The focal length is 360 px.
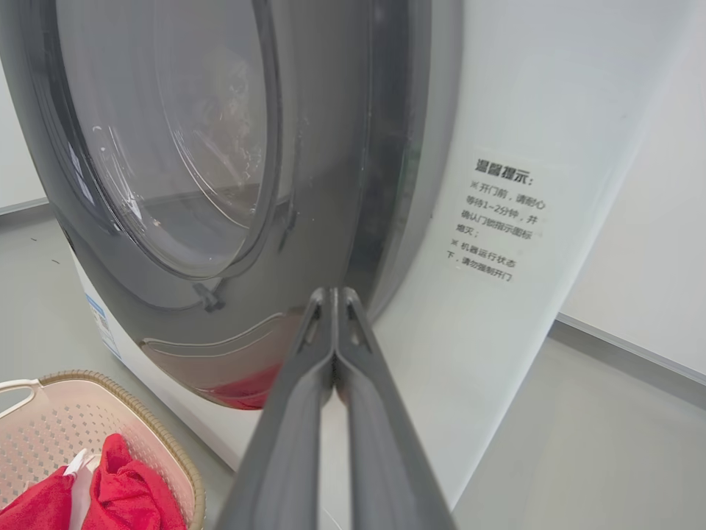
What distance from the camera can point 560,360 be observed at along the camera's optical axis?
83.3 cm

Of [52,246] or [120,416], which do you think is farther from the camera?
[52,246]

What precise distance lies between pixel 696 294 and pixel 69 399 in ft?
3.241

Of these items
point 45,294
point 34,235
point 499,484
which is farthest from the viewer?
point 34,235

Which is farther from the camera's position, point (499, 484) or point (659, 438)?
point (659, 438)

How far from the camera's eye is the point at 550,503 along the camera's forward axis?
54.1 centimetres

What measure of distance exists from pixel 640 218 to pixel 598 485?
44.4 cm

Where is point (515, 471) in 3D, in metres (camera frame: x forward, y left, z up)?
(0.573, -0.248, -0.316)

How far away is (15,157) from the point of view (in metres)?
0.884

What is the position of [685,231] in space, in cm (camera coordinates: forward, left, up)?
(63.7, -55.4, 5.6)

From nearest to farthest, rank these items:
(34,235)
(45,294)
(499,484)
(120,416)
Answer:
(120,416) → (499,484) → (45,294) → (34,235)

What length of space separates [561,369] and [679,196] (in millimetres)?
391

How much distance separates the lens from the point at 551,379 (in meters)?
0.771

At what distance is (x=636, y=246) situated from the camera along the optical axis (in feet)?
2.231

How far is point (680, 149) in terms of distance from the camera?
596 millimetres

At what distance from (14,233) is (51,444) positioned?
0.711 meters

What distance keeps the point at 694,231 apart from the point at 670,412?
0.375 meters

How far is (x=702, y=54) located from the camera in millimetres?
536

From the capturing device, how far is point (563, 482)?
574 millimetres

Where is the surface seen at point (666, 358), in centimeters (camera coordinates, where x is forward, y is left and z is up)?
(73.3, -60.1, -18.0)

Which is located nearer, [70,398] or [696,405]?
[70,398]

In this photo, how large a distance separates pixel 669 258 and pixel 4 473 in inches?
40.84

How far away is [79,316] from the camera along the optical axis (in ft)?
2.080
